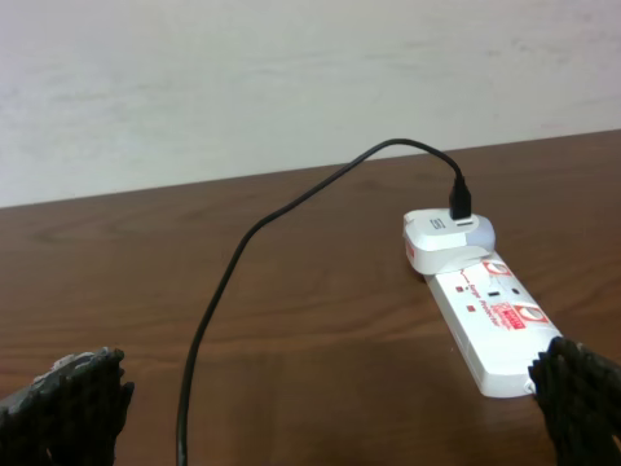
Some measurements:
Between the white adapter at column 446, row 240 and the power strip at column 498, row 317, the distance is 3.0 in.
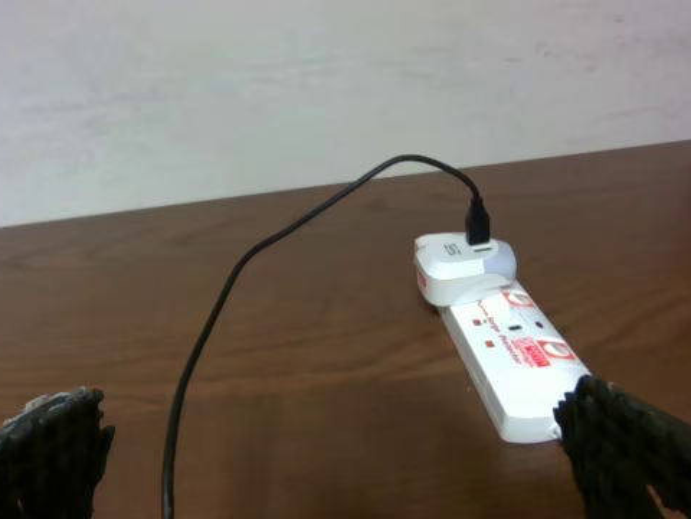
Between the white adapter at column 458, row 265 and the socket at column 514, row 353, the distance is 3.0 in.
